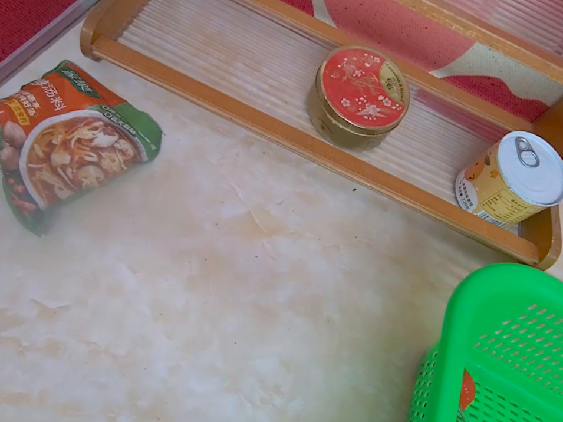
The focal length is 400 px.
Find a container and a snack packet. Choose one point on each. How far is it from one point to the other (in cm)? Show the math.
Container: pixel (362, 91), depth ≈ 39.9 cm
Snack packet: pixel (63, 135), depth ≈ 32.8 cm
Offset in the image plane ≈ 27.3 cm
Depth offset = 39.9 − 32.8 = 7.1 cm
Straight-line distance = √(offset in the image plane² + depth offset²) = √(27.3² + 7.1²) = 28.2 cm
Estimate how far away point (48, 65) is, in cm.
37.8
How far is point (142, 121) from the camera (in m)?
0.370
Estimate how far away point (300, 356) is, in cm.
31.4
